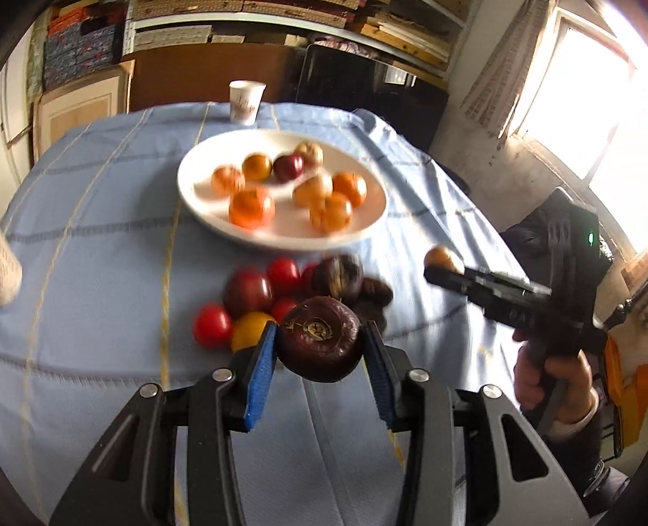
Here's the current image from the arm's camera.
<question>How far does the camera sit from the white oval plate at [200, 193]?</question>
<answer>9.9 inches</answer>
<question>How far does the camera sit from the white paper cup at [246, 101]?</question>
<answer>15.5 inches</answer>
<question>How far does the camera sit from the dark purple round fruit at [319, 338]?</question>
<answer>4.2 inches</answer>
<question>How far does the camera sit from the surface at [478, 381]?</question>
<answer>7.8 inches</answer>
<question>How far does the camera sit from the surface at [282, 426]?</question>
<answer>5.6 inches</answer>
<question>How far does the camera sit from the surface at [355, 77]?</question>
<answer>40.8 inches</answer>
